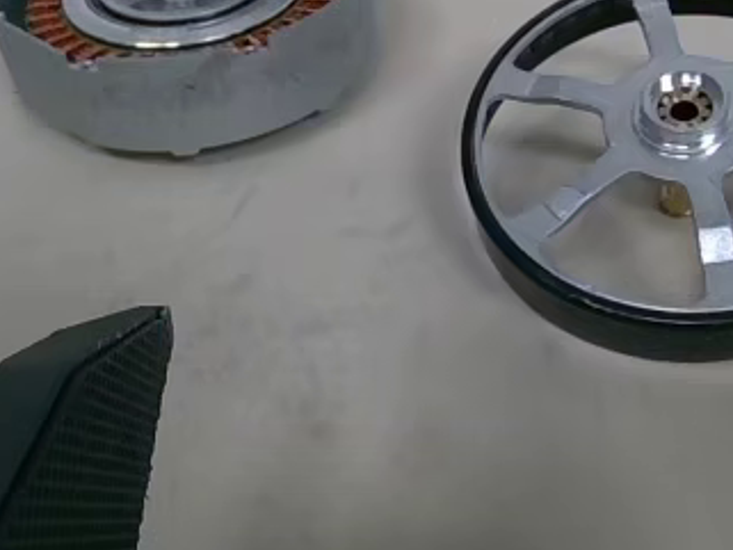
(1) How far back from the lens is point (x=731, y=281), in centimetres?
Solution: 15.1 centimetres.
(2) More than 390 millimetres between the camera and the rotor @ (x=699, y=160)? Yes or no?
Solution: No.
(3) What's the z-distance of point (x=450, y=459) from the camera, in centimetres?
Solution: 14.9 centimetres.
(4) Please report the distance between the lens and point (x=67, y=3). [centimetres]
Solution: 21.5 centimetres.
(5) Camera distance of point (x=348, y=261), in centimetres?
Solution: 18.1 centimetres.
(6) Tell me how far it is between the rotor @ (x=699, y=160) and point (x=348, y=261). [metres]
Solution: 0.069 metres.
